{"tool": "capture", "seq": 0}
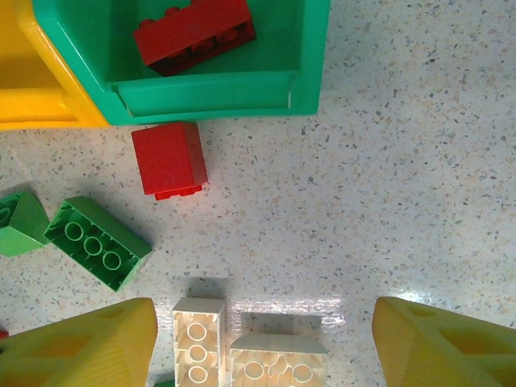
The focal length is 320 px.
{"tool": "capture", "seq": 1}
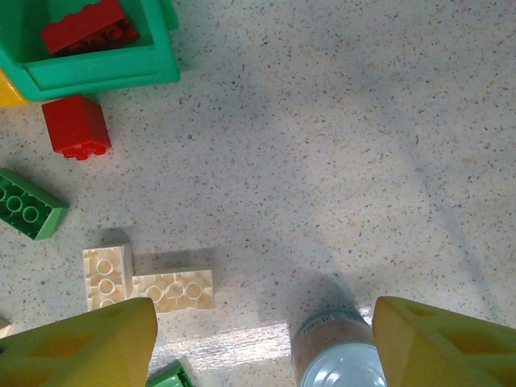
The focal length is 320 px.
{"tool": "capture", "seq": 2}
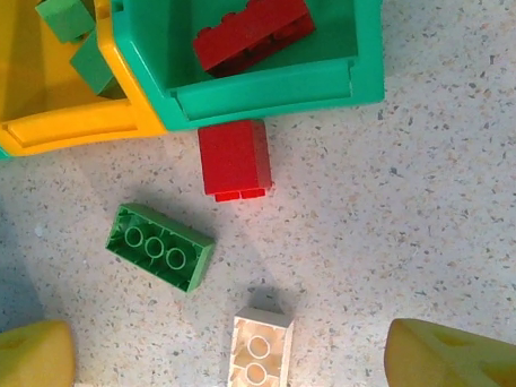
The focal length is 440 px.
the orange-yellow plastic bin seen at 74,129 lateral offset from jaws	0.095 m left
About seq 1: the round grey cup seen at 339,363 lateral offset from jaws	0.051 m right
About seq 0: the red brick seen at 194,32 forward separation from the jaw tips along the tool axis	0.121 m
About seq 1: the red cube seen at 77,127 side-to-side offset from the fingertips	0.142 m left
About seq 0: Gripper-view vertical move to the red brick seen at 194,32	Up
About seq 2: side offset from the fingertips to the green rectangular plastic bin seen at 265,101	0.021 m right
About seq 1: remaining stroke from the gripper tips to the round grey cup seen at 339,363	0.068 m
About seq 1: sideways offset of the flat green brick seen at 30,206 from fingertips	0.188 m left
